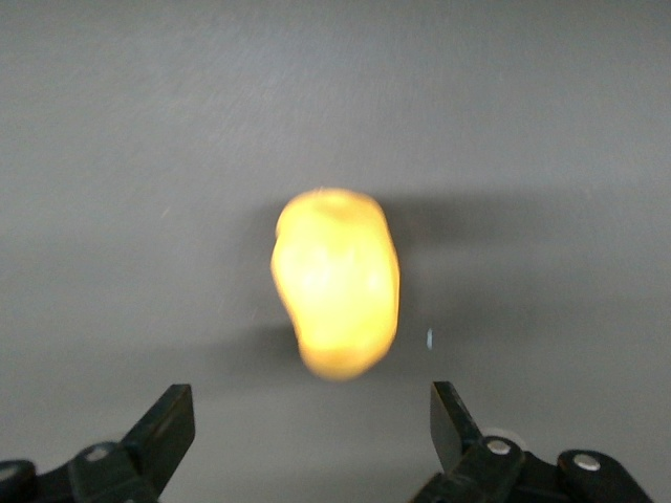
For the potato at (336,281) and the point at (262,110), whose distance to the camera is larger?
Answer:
The point at (262,110)
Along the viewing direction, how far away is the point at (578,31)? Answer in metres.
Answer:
0.210 m
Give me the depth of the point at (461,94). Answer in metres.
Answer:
0.216 m
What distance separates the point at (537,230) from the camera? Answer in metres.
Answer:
0.233 m
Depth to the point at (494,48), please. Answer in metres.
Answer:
0.211 m
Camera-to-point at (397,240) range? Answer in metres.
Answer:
0.234 m
